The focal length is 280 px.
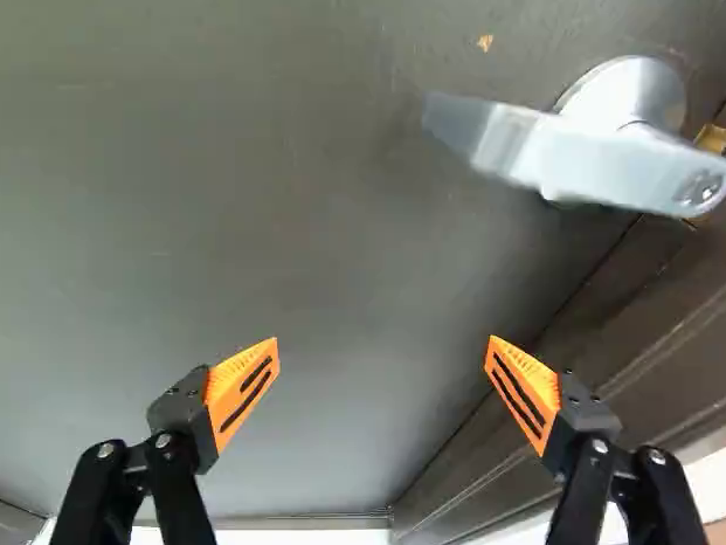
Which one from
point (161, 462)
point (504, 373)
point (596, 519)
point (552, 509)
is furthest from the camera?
point (552, 509)

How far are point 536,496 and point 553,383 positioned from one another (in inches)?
9.10

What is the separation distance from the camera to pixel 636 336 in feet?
0.61

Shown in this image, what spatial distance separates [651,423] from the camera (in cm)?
17.0

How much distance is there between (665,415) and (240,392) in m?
0.26

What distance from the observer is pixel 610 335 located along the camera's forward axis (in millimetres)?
209

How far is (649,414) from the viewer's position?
172mm

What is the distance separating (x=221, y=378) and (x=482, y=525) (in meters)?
0.42

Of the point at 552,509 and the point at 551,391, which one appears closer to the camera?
the point at 551,391

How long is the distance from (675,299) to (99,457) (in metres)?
0.30

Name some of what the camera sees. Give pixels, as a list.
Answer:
- metal lever handle (629, 164)

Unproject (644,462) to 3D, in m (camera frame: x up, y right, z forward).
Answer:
(-0.068, 0.101, 0.089)

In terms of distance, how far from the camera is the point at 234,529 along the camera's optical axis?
0.72 m

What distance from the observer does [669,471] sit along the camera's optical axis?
0.274 ft

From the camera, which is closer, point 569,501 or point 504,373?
point 569,501

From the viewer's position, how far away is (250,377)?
15.2cm

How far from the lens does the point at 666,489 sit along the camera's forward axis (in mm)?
79

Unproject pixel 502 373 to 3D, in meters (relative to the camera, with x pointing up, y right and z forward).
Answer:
(-0.059, 0.081, 0.156)
